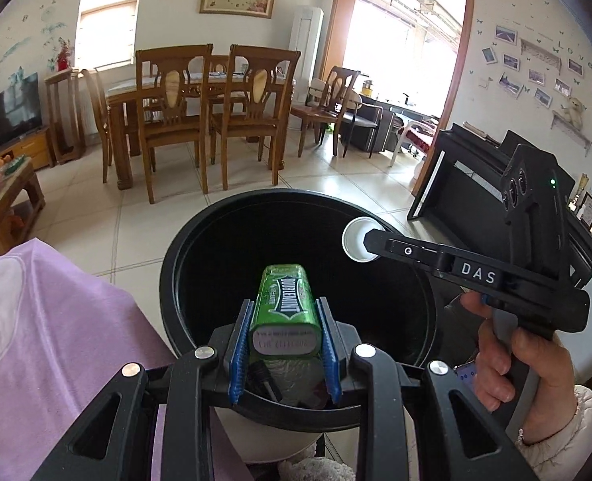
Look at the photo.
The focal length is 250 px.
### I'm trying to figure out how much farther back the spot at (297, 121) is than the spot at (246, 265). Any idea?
269 cm

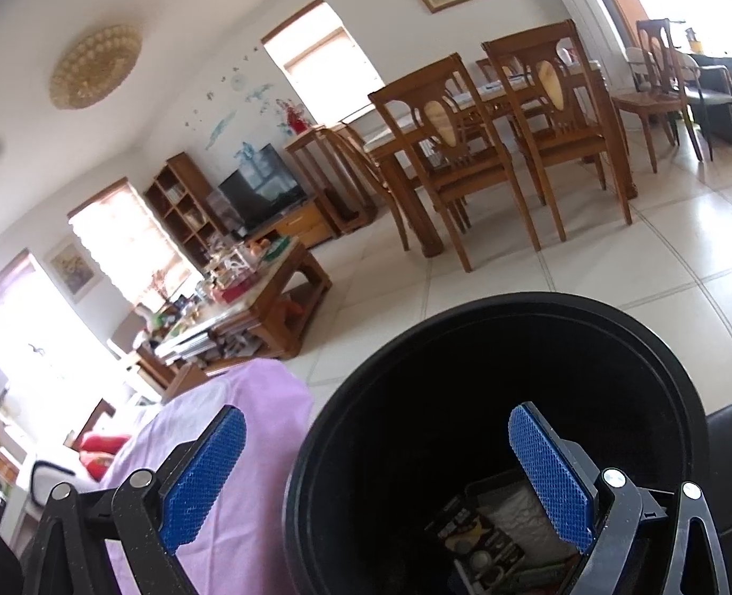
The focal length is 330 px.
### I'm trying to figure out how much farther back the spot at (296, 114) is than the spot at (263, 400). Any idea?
249 cm

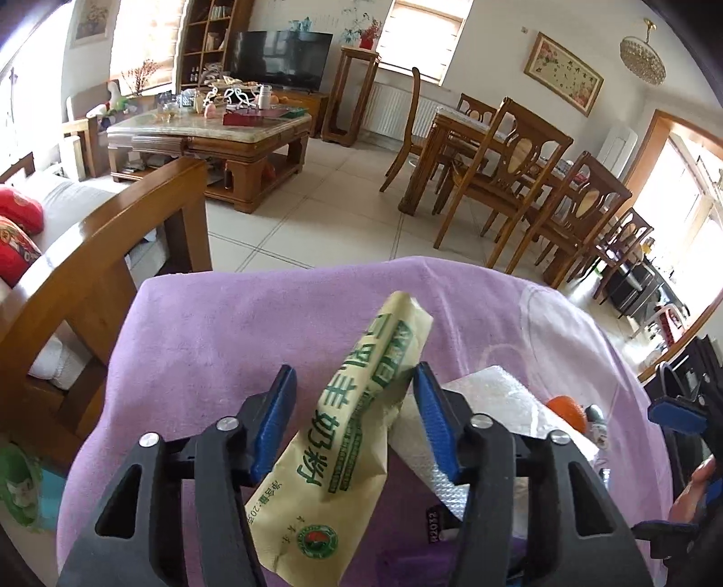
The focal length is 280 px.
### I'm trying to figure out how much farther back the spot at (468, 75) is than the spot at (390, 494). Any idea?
206 cm

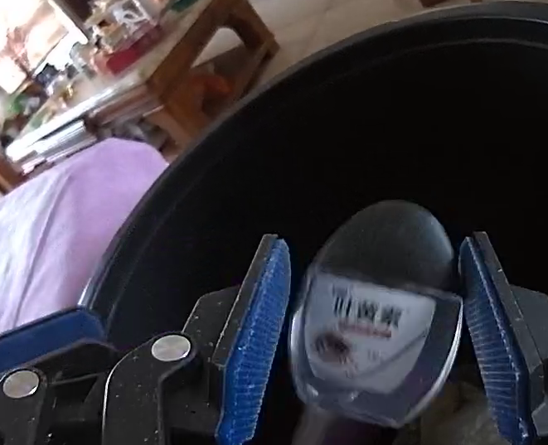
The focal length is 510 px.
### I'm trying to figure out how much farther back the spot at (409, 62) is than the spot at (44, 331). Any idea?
7 cm

